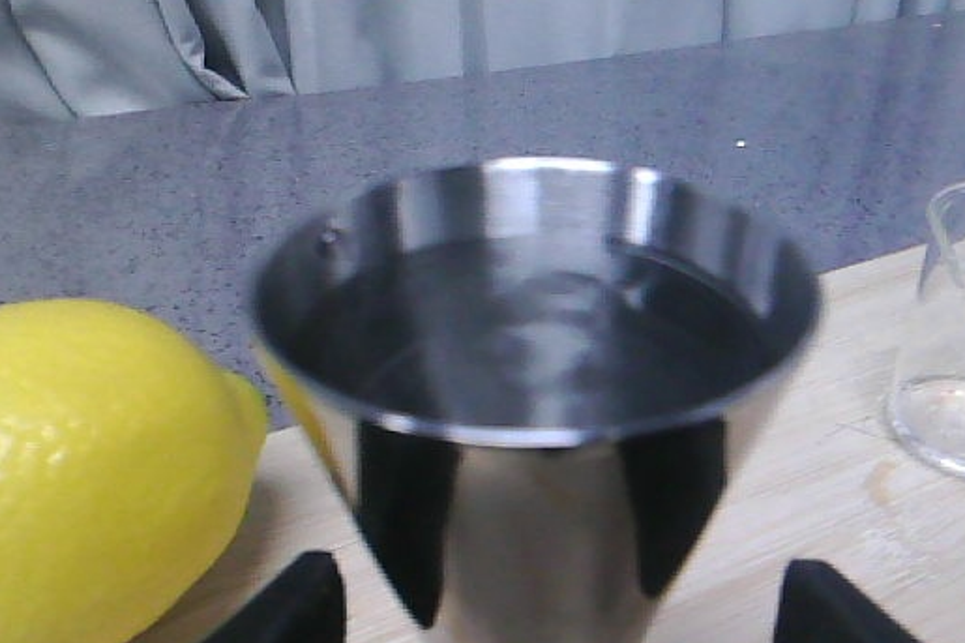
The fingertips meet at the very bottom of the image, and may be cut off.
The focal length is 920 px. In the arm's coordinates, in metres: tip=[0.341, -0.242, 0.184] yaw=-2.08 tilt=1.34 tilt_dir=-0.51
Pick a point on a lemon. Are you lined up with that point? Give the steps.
Lemon: pixel (89, 488)
Going straight down, the gripper lands at: (563, 618)
Gap right in the picture: about -0.077 m
Gap up in the picture: about 0.035 m
Picture right, in the arm's axes = (cos(yaw), sin(yaw)) = (cos(-2.08), sin(-2.08)) = (-0.487, -0.873)
Picture up, in the arm's axes = (-sin(yaw), cos(yaw)) = (0.873, -0.487)
Move = gap right * picture right + gap up * picture up = -0.077 * (-0.487, -0.873) + 0.035 * (0.873, -0.487) = (0.068, 0.050) m
Goal = tip + move = (0.341, -0.242) + (0.068, 0.050) = (0.409, -0.192) m
Distance to move = sqrt(0.068^2 + 0.050^2) = 0.084 m
Lined up (within 0.02 m)? 0.084 >= 0.02, so no
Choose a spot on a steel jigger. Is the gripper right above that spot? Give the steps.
Steel jigger: pixel (538, 432)
Going straight down, the gripper lands at: (563, 618)
Gap right in the picture: about -0.004 m
Gap up in the picture: about -0.031 m (measured parallel to the ground, though from here the point appears above the landing spot)
Picture right, in the arm's axes = (cos(yaw), sin(yaw)) = (cos(-2.08), sin(-2.08)) = (-0.487, -0.873)
Picture up, in the arm's axes = (-sin(yaw), cos(yaw)) = (0.873, -0.487)
Move = gap right * picture right + gap up * picture up = -0.004 * (-0.487, -0.873) + (-0.031) * (0.873, -0.487) = (-0.025, 0.019) m
Goal = tip + move = (0.341, -0.242) + (-0.025, 0.019) = (0.316, -0.223) m
Distance to move = sqrt((-0.025)^2 + 0.019^2) = 0.031 m
Lined up (within 0.02 m)? 0.031 >= 0.02, so no
